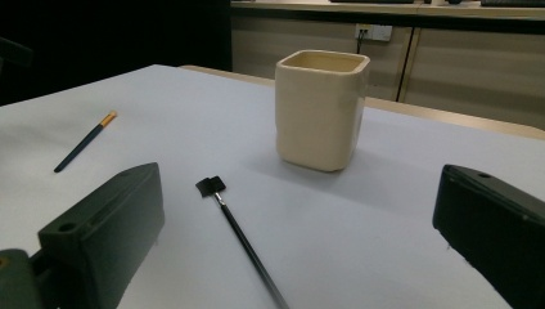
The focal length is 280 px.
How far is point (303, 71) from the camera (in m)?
0.25
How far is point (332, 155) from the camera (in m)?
0.28
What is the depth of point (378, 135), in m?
0.37
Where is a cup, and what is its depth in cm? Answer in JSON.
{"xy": [323, 77], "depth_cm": 24.6}
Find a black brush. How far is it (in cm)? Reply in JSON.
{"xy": [211, 186], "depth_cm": 28.0}
